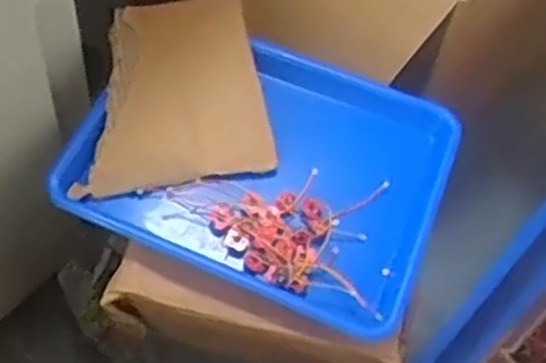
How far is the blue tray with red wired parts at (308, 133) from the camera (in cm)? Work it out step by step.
Edges: (90, 110), (430, 232)
Physical span ≈ 34.0 cm
Span in the image = sqrt((430 - 90)^2 + (232 - 110)^2) = 361 px
Focal length ≈ 800 px
Distance = focal length * physical span / span in the image = 800 * 34.0 / 361 = 75.3 cm
